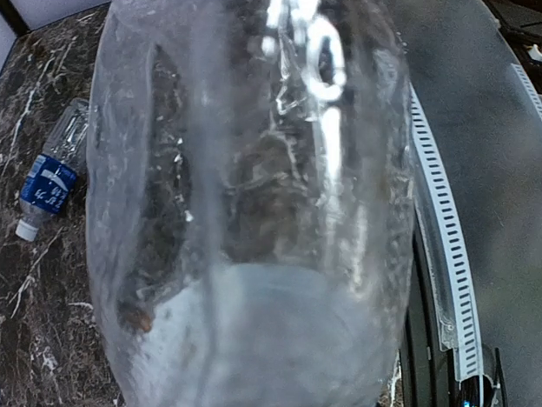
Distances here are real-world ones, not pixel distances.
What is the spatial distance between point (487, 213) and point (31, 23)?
3.625ft

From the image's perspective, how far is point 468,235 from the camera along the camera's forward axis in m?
0.354

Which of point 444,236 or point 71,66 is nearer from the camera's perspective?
point 444,236

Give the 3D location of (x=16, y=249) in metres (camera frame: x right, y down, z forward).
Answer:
(-0.385, 0.069, 0.332)

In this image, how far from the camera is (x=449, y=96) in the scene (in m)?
0.425

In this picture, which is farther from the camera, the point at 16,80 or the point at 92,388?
the point at 16,80

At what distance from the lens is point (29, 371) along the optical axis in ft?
0.914

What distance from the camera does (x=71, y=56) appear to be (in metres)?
0.444

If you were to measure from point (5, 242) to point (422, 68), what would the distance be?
2.459ft

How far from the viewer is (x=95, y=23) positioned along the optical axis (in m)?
0.475

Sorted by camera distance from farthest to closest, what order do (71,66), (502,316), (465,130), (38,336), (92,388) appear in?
1. (71,66)
2. (465,130)
3. (502,316)
4. (38,336)
5. (92,388)

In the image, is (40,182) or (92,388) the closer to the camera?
(92,388)

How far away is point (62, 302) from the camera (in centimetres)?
31.5

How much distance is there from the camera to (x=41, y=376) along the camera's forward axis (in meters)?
0.279

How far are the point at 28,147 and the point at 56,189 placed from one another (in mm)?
166

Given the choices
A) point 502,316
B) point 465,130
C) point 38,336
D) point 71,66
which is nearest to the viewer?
point 38,336

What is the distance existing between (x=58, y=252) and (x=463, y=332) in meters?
0.558

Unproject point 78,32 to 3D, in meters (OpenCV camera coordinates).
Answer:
(-0.405, -0.363, 0.468)

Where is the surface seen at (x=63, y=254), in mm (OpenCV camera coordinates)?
(-282, 70, 335)

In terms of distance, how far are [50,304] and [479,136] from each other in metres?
0.698

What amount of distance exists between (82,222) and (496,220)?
0.598 meters

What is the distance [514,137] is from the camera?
41.0 centimetres

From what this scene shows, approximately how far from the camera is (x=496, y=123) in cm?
41.6
